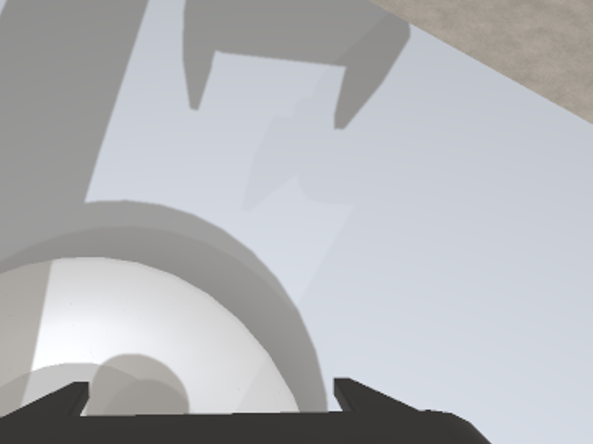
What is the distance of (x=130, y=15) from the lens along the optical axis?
0.351 m

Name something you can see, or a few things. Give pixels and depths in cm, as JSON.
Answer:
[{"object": "plate", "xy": [9, 366], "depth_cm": 23.2}]

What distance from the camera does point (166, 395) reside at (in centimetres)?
23.1

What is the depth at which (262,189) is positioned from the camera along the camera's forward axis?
288mm

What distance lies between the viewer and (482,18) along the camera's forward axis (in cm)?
161.8

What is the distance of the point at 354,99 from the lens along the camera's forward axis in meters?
0.318

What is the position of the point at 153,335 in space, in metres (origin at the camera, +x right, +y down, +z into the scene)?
(-0.069, 0.054, 0.237)

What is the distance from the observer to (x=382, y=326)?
0.837 feet

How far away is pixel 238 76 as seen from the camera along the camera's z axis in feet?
1.068

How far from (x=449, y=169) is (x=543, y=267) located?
6.7 centimetres

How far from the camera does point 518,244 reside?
10.91 inches

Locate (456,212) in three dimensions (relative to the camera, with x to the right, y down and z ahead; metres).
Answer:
(0.083, -0.006, 0.285)
